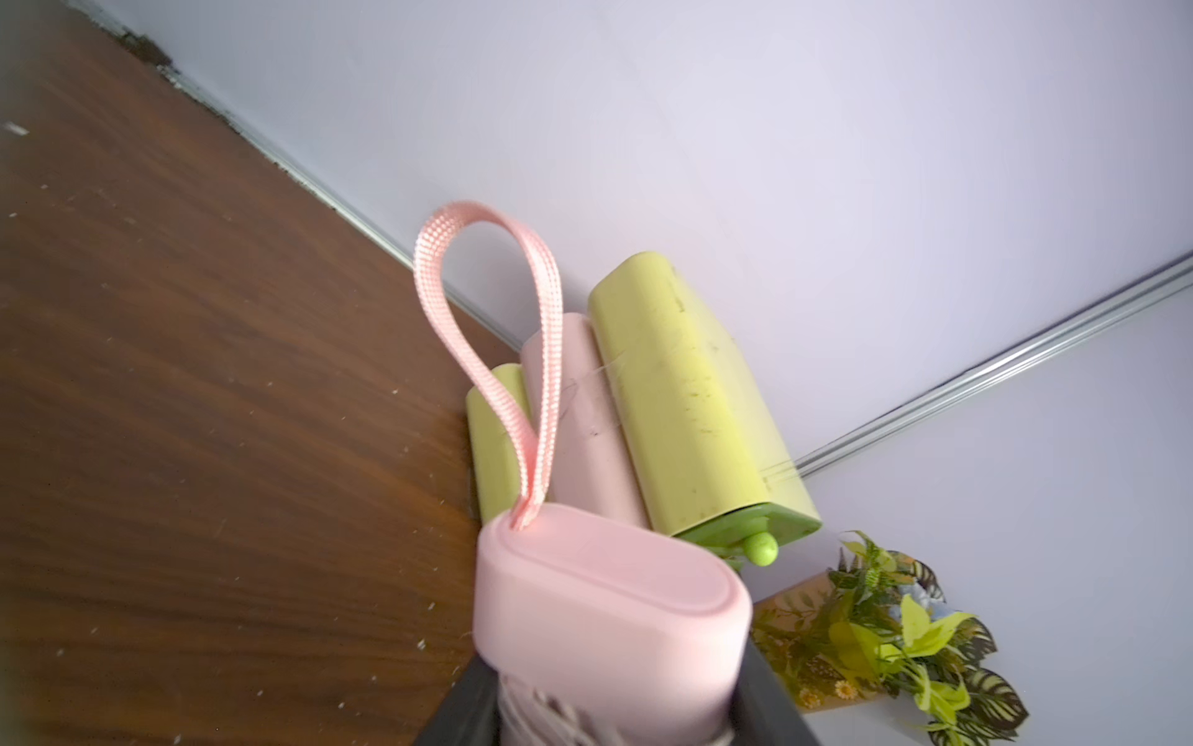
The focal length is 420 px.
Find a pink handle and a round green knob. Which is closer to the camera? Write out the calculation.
Pink handle: pixel (453, 216), depth ≈ 8.9 cm
Round green knob: pixel (760, 545), depth ≈ 28.9 cm
Compare the depths: 8.9 < 28.9
Closer: pink handle
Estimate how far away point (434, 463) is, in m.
0.35
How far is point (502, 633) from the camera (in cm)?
7.2
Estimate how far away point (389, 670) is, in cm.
24.4
